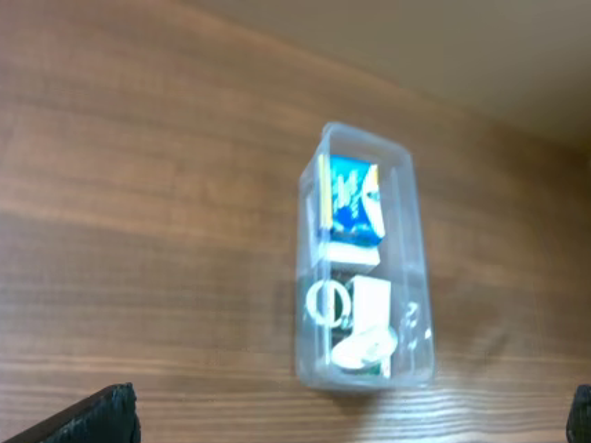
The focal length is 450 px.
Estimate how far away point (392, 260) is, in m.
0.585
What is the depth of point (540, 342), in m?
0.718
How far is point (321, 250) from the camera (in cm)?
49.8
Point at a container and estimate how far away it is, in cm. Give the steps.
Position in the image: (359, 296)
Endpoints: (365, 131), (365, 389)
Size in pixels = 389 − 131 = 258 px
Actual size ≈ 31.5 cm
Depth = focal length × actual size / size in pixels = 450 × 31.5 / 258 = 54.9 cm
